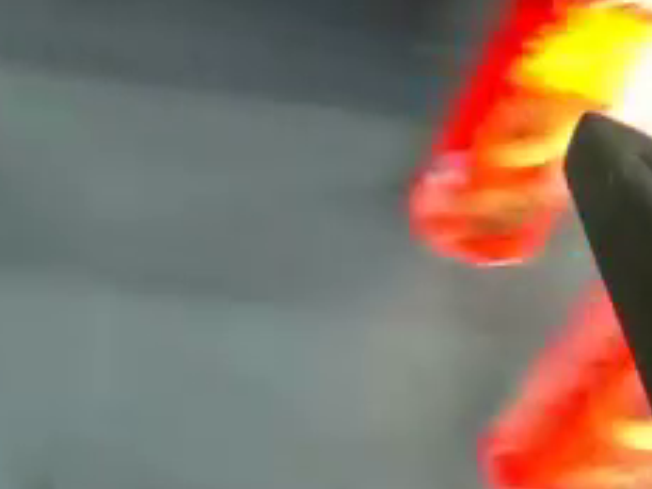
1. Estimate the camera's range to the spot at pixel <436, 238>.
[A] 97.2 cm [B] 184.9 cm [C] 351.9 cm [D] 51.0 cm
D
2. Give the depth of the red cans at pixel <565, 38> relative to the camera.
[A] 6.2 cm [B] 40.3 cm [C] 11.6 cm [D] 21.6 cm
B
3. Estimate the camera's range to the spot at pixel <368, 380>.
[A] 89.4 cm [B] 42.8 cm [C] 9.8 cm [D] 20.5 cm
B
